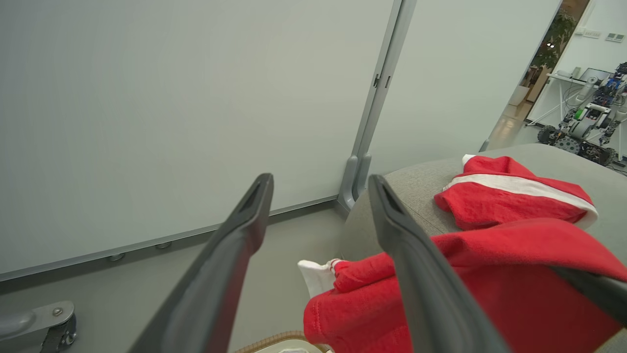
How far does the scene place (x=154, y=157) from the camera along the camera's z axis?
46.2cm

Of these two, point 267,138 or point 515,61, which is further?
point 515,61

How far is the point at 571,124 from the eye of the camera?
2.209 m

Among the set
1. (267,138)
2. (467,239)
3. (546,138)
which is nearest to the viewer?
(467,239)

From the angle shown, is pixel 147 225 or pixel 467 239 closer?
pixel 467 239

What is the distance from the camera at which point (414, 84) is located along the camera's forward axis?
2.506 ft

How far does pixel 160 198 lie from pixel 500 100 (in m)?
1.458

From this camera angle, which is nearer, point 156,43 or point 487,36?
point 156,43

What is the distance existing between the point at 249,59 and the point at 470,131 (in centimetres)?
112.3

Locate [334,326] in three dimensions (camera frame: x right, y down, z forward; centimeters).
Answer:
(1.4, 11.3, 16.8)

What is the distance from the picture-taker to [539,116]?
10.413 feet

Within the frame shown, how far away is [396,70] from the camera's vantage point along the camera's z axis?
694mm

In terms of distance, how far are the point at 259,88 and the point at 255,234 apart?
0.478 meters

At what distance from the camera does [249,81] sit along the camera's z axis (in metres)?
0.489

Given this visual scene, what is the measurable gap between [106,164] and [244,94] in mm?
286

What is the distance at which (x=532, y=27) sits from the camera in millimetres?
970

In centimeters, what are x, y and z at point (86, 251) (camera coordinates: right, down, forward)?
(-47.8, 17.4, 47.8)

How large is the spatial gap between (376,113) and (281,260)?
51.8 centimetres

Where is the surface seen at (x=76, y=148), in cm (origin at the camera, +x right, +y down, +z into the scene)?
(-40.3, -3.3, 38.7)

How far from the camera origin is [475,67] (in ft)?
2.950

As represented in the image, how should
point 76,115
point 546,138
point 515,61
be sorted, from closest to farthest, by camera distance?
1. point 76,115
2. point 515,61
3. point 546,138

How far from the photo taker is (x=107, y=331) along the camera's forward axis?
437 millimetres

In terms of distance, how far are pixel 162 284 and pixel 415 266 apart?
656 mm
